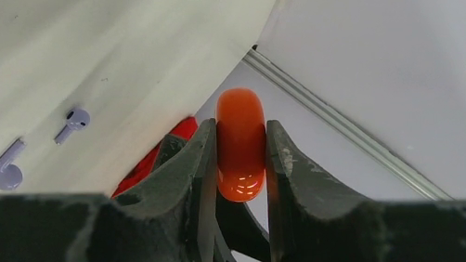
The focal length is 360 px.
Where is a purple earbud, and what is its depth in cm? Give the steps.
Pixel: (77, 119)
Opposite edges: (55, 141), (86, 111)
Apparent size = sqrt((86 - 55)^2 + (141 - 111)^2) = 43 px
Physical size: about 3.3 cm
Distance = focal length * physical size / apparent size = 360 * 3.3 / 43 = 27.6 cm
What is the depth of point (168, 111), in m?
0.53
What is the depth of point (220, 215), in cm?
28.1
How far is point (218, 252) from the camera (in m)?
0.19
